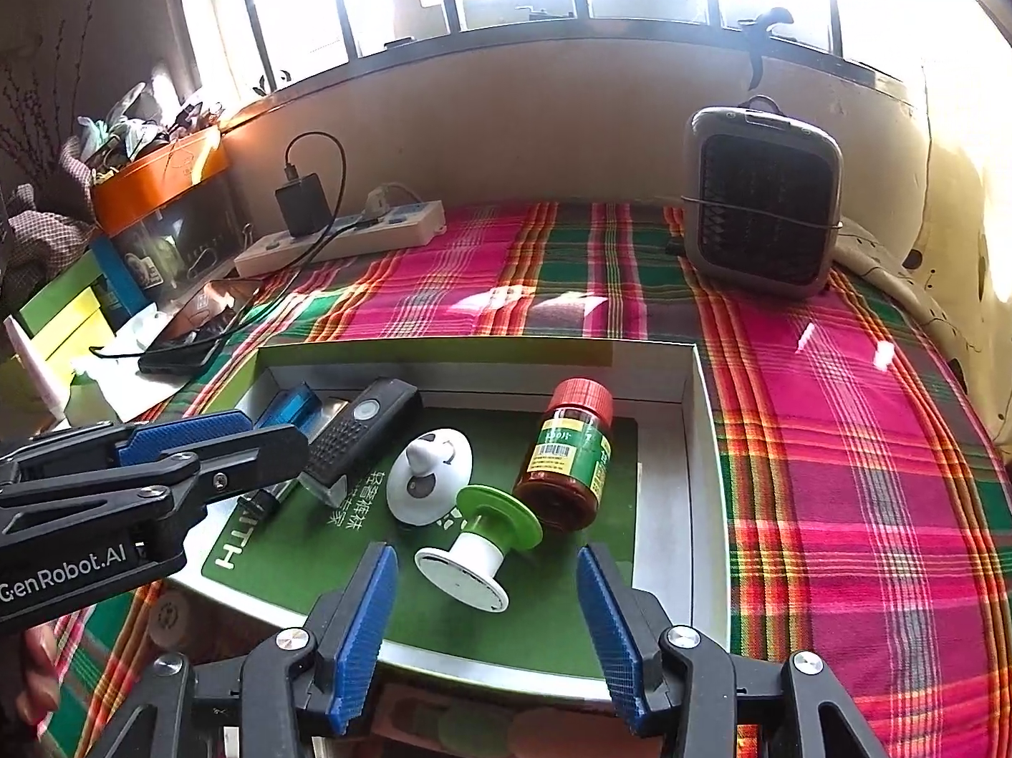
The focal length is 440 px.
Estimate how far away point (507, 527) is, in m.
0.15
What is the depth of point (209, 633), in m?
0.15
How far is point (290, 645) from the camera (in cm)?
7.2
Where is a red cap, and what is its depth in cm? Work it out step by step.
Position in the image: (575, 393)
Opposite edges: (555, 389), (612, 408)
Span in the image = sqrt((612 - 555)^2 + (408 - 389)^2) = 60 px
True span: about 2.5 cm
Depth = focal length * true span / span in the image = 440 * 2.5 / 60 = 18.3 cm
